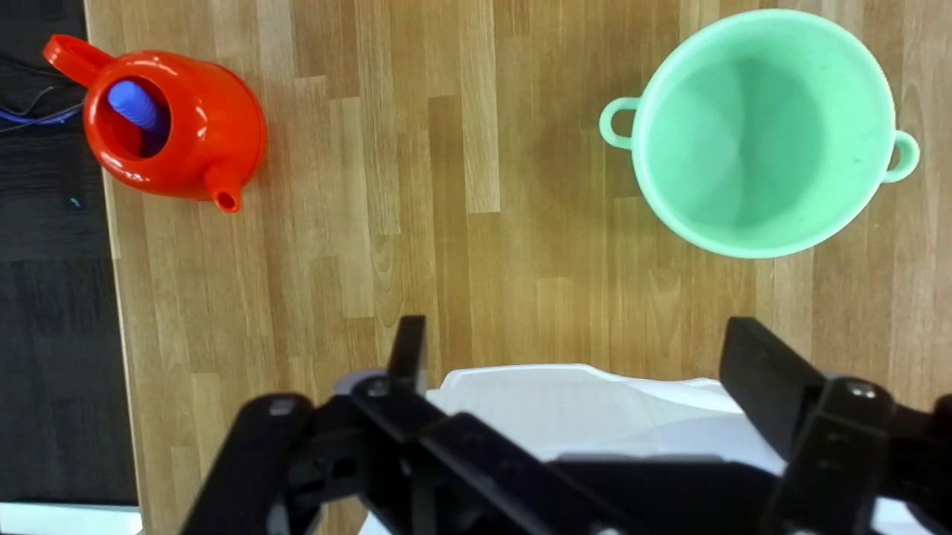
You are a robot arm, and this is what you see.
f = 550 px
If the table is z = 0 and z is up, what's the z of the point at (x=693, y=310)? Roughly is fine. Its height is 0in.
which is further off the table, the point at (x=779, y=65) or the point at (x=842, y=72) The point at (x=842, y=72) is higher.
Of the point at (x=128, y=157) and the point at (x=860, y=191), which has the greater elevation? It's the point at (x=128, y=157).
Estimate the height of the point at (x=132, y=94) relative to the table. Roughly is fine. Its height is 3in.
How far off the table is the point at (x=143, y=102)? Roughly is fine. Its height is 3in.
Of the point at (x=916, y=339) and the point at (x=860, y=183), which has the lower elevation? The point at (x=916, y=339) is lower.
